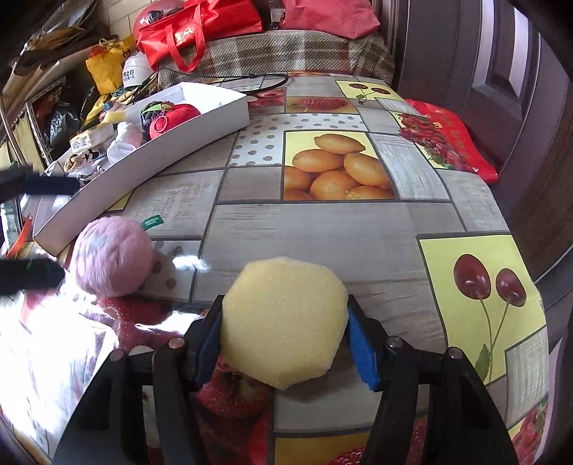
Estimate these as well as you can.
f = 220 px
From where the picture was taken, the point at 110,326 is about 11.0 centimeters away.
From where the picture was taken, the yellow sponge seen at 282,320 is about 9.3 centimeters away.
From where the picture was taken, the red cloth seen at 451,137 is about 40.1 centimeters away.
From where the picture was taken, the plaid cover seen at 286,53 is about 45.2 centimeters away.
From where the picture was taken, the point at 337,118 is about 25.1 centimeters away.
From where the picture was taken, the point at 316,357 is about 8.3 centimeters away.
